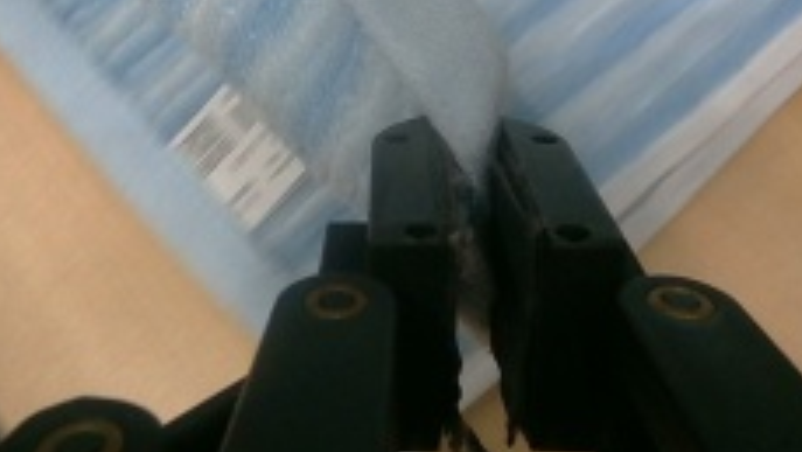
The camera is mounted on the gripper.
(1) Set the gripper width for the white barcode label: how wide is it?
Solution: 1.7 cm
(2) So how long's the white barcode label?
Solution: 2.5 cm
